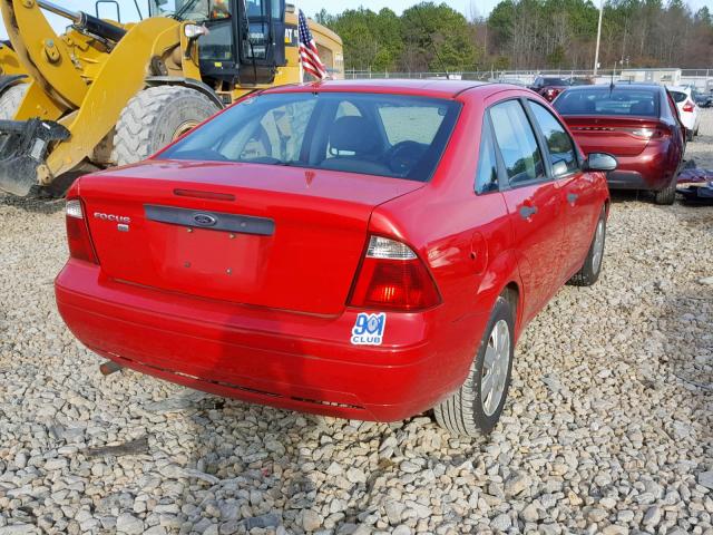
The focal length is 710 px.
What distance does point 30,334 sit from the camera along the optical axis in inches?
177

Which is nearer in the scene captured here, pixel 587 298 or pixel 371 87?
pixel 371 87

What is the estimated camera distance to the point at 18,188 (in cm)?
701

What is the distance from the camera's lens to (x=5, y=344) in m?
4.34

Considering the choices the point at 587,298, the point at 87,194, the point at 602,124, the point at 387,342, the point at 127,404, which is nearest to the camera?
the point at 387,342

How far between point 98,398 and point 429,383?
1.92m

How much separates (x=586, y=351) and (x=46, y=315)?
3610 millimetres

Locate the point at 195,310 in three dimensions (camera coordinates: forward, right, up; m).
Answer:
(2.76, -0.63, -0.17)

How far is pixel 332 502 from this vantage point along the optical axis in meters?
2.85

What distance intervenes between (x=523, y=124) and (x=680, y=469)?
1.95 m

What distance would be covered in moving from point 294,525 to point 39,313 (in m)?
3.00

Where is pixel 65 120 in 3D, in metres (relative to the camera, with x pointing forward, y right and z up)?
(7.54, -3.11, 1.57)

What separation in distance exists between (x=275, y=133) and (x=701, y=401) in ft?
8.74

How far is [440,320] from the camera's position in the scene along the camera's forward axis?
2.63 meters

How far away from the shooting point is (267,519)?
8.93 ft

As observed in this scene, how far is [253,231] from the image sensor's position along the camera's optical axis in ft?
8.65

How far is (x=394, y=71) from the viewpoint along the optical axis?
68.6 metres

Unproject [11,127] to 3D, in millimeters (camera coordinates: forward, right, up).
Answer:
(6996, -3420, 1387)

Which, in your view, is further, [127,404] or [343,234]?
[127,404]

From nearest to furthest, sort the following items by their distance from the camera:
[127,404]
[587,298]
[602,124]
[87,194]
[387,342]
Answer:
[387,342], [87,194], [127,404], [587,298], [602,124]

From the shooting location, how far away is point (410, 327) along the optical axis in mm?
2541

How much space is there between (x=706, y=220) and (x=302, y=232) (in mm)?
7267

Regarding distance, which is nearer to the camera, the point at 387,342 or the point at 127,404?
the point at 387,342
